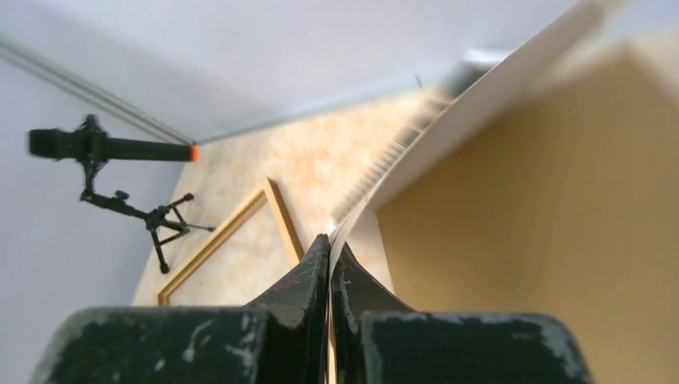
Can you tell how far the spot at pixel (630,82) is from the camera? Use a full sentence. The estimated depth of the spot at pixel (630,82) from the camera is 12.9 in.
How far does the spot at pixel (98,87) lie from the point of view of this shot? Use a full sentence. The spot at pixel (98,87) lies at roughly 29.2 in from the camera.
ok so the spot at pixel (600,165) and the spot at pixel (475,160), which one is further away from the camera in this shot
Use a full sentence. For the spot at pixel (600,165) versus the spot at pixel (475,160), the deeper object is the spot at pixel (475,160).
Which is nearer to the camera, would you say: the spot at pixel (207,214) or the spot at pixel (263,44)? Use a full sentence. Of the spot at pixel (207,214) and the spot at pixel (263,44), the camera is closer to the spot at pixel (263,44).
What's the distance to the spot at pixel (162,211) from the camera position? Use a full sentence. The camera sees the spot at pixel (162,211) at a depth of 25.1 in.
distance the spot at pixel (162,211) and the spot at pixel (475,160)
Use a full sentence. The spot at pixel (162,211) and the spot at pixel (475,160) sit about 21.5 in from each other.
